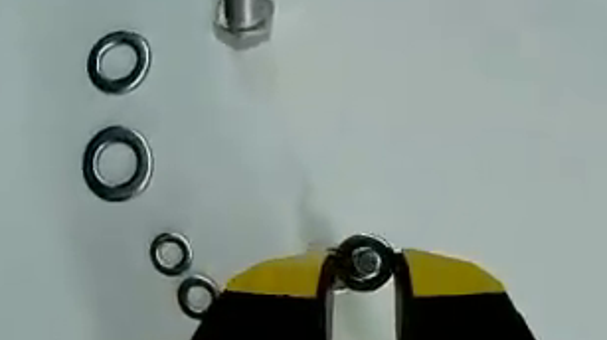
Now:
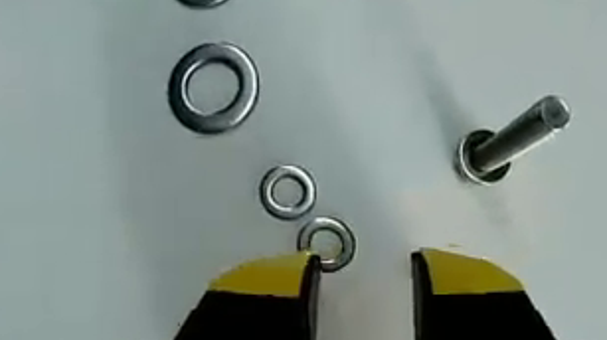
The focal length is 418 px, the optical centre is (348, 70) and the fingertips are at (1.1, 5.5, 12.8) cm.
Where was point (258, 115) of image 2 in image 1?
[151, 189]
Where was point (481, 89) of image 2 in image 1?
[343, 178]
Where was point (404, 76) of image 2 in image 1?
[273, 167]
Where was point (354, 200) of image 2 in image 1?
[223, 264]
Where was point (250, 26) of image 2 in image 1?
[149, 114]
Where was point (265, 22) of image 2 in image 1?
[162, 112]
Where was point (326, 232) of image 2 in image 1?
[199, 287]
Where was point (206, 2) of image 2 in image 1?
[116, 88]
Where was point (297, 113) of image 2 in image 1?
[182, 191]
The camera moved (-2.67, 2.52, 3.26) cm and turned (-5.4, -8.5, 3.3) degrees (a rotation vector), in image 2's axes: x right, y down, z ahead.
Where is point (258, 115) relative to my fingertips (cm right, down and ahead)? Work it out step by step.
Match in image 1: (151, 189)
Lens distortion: too large to triangulate
Depth ≈ 14.9 cm
Right of the camera = (x - centre x) × depth / focal length = (258 - 348) × 14.9 / 418 = -3.2 cm
Down from the camera = (y - centre y) × depth / focal length = (115 - 70) × 14.9 / 418 = 1.6 cm
From the fingertips = (right, down, depth) - fingertips = (-3.2, 1.6, 14.9) - (1.1, 5.5, 12.8) = (-4.3, -3.9, 2.1) cm
Between the fingers? no
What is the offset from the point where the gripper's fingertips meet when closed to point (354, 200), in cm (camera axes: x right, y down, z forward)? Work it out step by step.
Match in image 1: (223, 264)
Lens distortion: too large to triangulate
Depth ≈ 13.8 cm
Right of the camera ≈ 0.2 cm
Down from the camera ≈ 4.5 cm
From the fingertips = (right, down, depth) - fingertips = (0.2, 4.5, 13.8) - (1.1, 5.5, 12.8) = (-0.9, -1.0, 1.0) cm
Between the fingers? maybe
